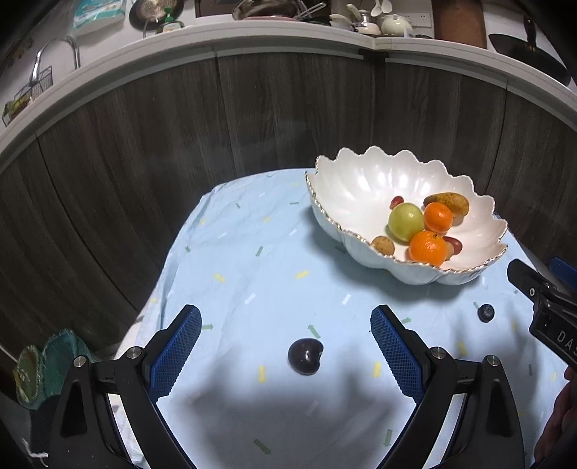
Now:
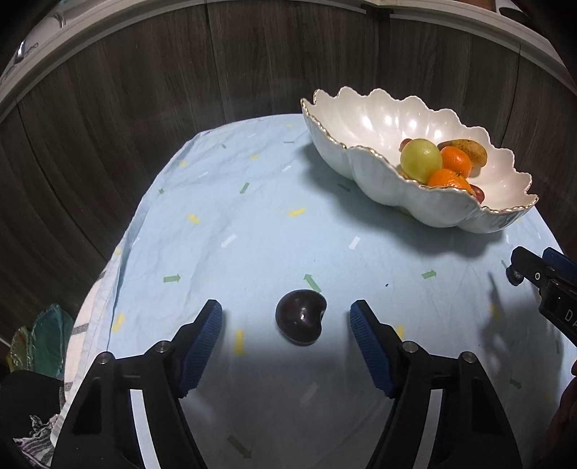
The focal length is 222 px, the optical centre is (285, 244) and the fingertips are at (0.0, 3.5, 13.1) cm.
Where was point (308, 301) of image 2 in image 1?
[311, 346]
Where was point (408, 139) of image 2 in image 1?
[398, 197]
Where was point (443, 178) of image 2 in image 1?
[421, 241]
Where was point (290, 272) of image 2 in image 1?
[297, 323]
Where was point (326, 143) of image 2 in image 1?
[324, 220]
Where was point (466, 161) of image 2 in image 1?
[447, 215]
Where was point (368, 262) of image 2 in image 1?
[356, 314]
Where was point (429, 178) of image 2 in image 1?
[411, 239]
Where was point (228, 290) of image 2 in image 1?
[252, 337]
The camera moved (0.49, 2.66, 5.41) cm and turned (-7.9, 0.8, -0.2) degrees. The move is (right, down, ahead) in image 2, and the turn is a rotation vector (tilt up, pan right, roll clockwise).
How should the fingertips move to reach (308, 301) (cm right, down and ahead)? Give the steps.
In image 1: (311, 346)
Lens distortion: too large to triangulate
Depth by eye ~ 11.4 cm
Right of the camera = (x - centre x) * depth / focal length = (308 - 285) * 11.4 / 222 = 1.2 cm
Down from the camera = (y - centre y) * depth / focal length = (301 - 244) * 11.4 / 222 = 2.9 cm
Offset = (right, down, depth) - fingertips = (1.2, 2.9, 11.4) - (0.0, 3.5, 13.1) = (1.2, -0.6, -1.7) cm
If I closed now, would that point be between the fingertips? yes
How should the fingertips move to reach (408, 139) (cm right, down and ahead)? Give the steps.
In image 1: (398, 197)
Lens distortion: too large to triangulate
Depth by eye ~ 24.0 cm
Right of the camera ~ 16.3 cm
Down from the camera ~ -14.1 cm
Offset = (right, down, depth) - fingertips = (16.3, -14.1, 24.0) - (0.0, 3.5, 13.1) = (16.3, -17.6, 10.9) cm
If I closed now, would that point be between the fingertips? no
